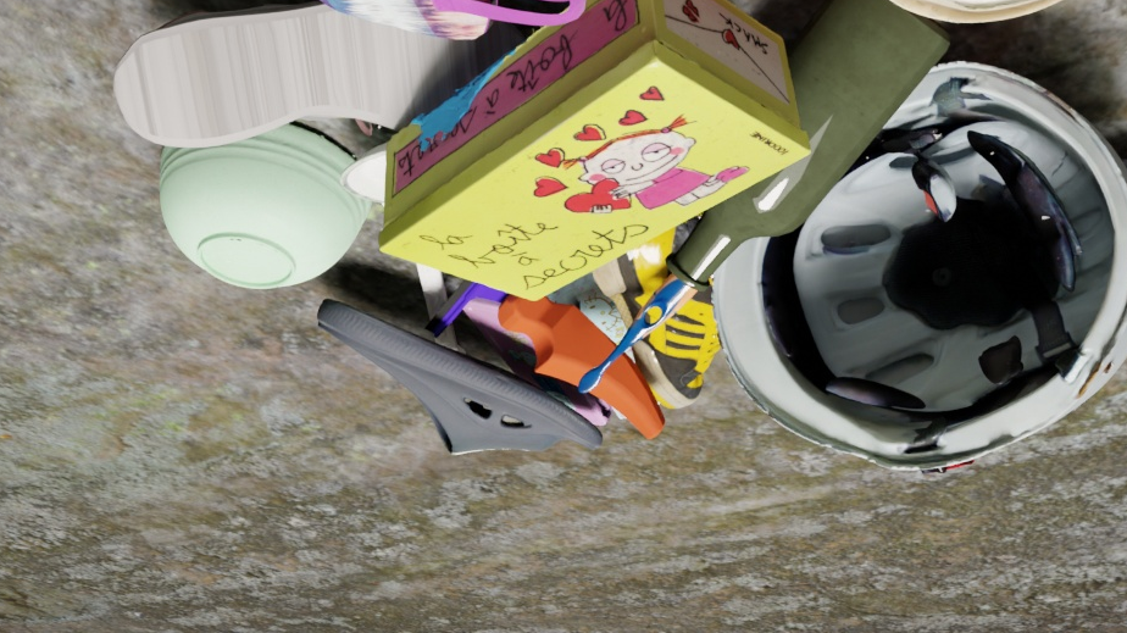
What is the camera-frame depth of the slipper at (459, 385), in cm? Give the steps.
Edges: (317, 321), (602, 440)
Real size across the line of sight ≈ 25.6 cm
Apparent size = √((602 - 317)² + (440 - 321)²) = 309 px
Focal length ≈ 1120 px
Depth = focal length · real size / apparent size = 1120 · 25.6 / 309 = 92.8 cm
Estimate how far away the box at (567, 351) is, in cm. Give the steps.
Edges: (467, 305), (660, 432)
Real size across the line of sight ≈ 20.0 cm
Apparent size = √((660 - 467)² + (432 - 305)²) = 231 px
Depth = focal length · real size / apparent size = 1120 · 20.0 / 231 = 97.0 cm
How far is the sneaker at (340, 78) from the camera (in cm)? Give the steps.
Edges: (114, 75), (517, 42)
Real size across the line of sight ≈ 24.4 cm
Apparent size = √((517 - 114)² + (75 - 42)²) = 404 px
Depth = focal length · real size / apparent size = 1120 · 24.4 / 404 = 67.6 cm
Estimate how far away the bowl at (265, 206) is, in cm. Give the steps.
Edges: (160, 206), (371, 206)
Real size across the line of sight ≈ 15.1 cm
Apparent size = 371 - 160 = 211 px
Depth = focal length · real size / apparent size = 1120 · 15.1 / 211 = 80.2 cm
